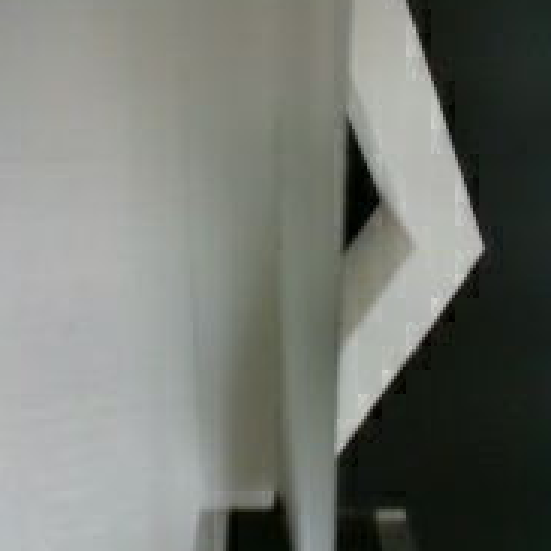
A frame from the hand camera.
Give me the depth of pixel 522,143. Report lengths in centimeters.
about 20.1 cm
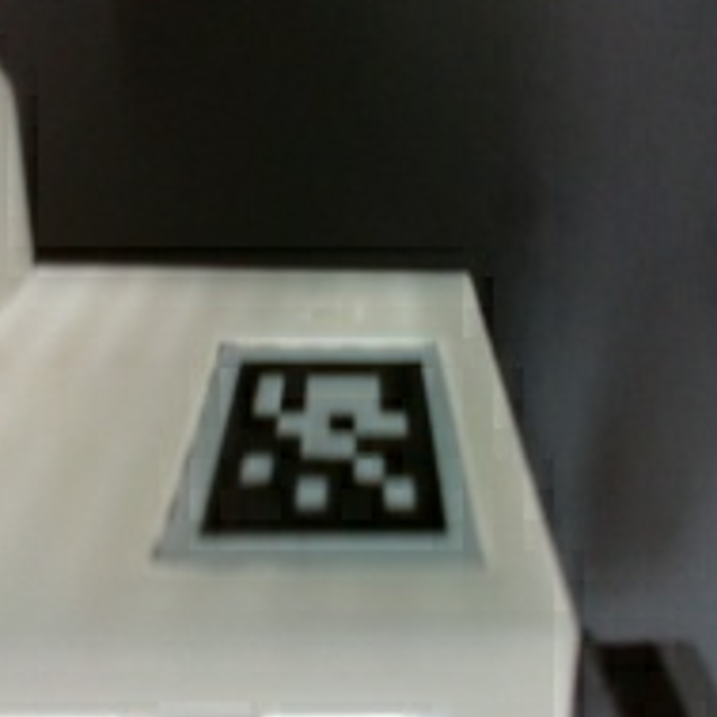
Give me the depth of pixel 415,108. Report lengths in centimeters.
about 7.5 cm
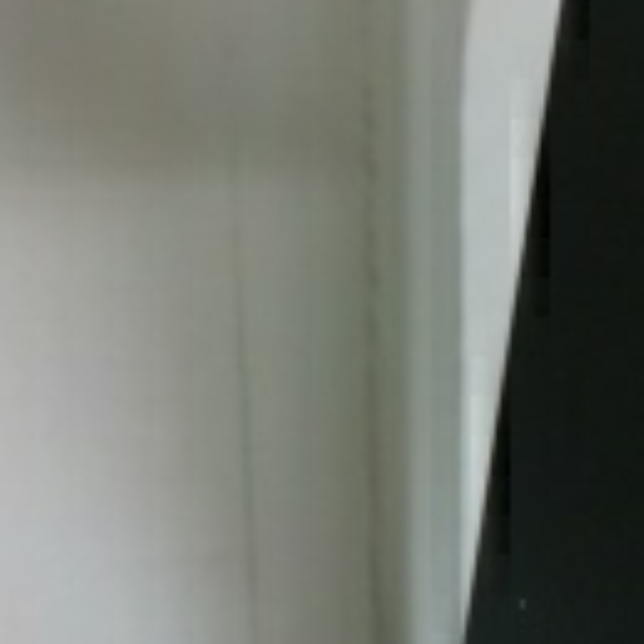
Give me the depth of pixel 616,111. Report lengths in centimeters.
about 20.3 cm
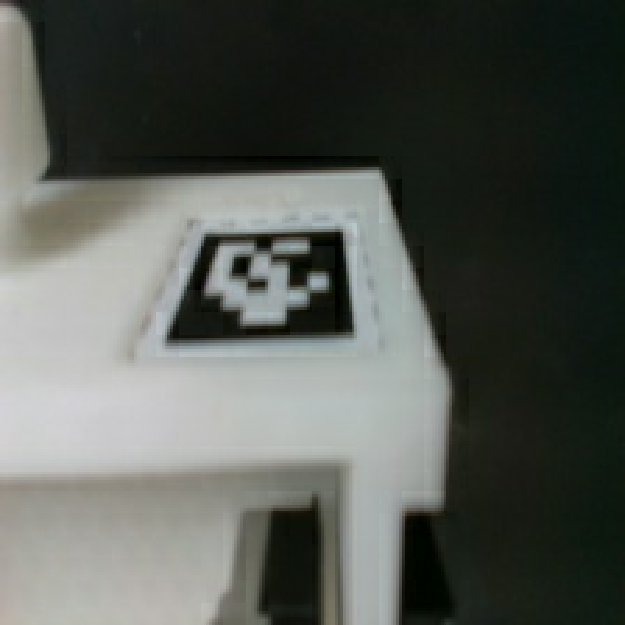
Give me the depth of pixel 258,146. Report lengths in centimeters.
about 12.5 cm
